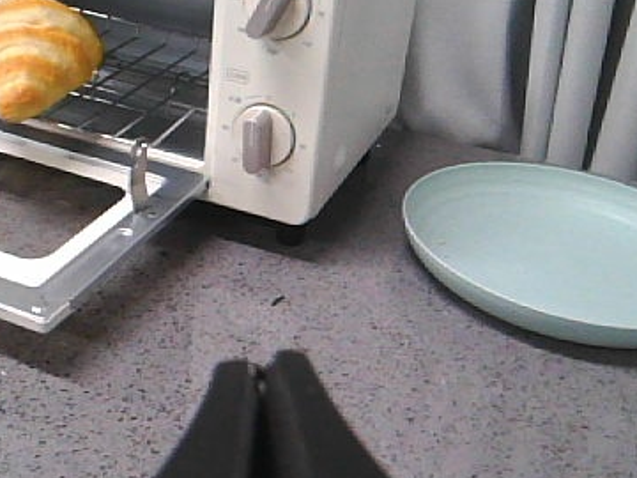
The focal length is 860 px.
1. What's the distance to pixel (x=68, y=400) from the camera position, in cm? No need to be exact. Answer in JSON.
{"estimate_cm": 39}
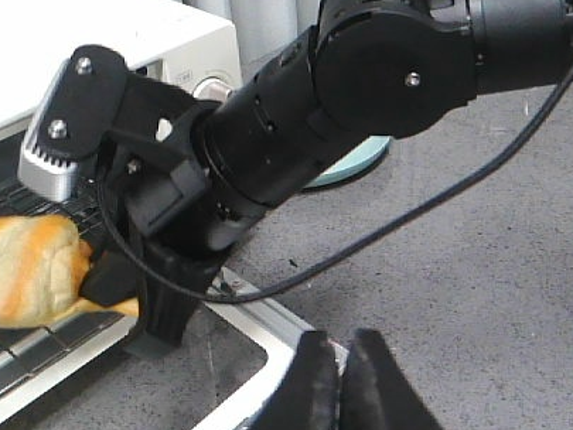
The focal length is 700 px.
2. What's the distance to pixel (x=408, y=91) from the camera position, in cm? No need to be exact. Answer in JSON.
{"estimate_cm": 26}
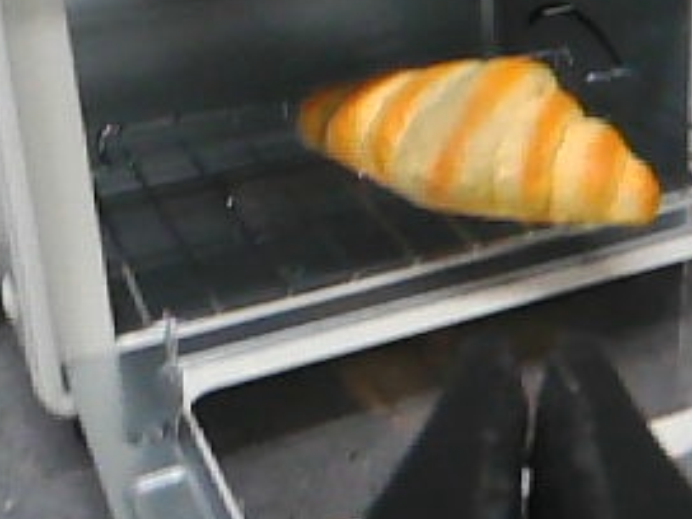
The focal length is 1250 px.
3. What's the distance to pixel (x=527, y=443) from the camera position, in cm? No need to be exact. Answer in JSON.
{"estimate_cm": 9}
